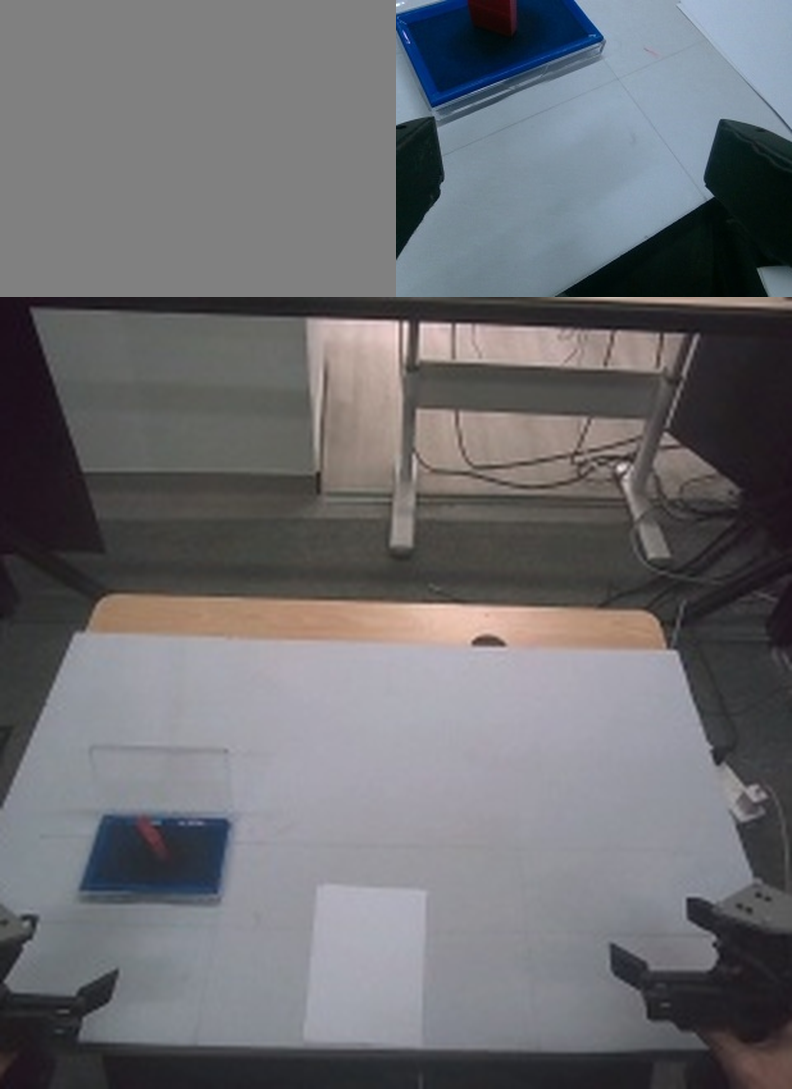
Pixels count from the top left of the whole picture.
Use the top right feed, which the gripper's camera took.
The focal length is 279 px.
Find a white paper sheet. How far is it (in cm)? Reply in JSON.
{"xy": [764, 58], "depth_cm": 23.4}
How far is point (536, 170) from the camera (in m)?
0.18
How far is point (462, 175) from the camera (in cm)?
17.4
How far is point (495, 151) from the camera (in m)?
0.18
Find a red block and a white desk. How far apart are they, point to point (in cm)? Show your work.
Red block: pixel (495, 14), depth ≈ 19.2 cm
White desk: pixel (540, 192), depth ≈ 17.4 cm
Offset in the image plane ≈ 12.5 cm
Depth offset = 19.2 − 17.4 = 1.8 cm
Total distance = √(offset in the image plane² + depth offset²) = √(12.5² + 1.8²) = 12.6 cm
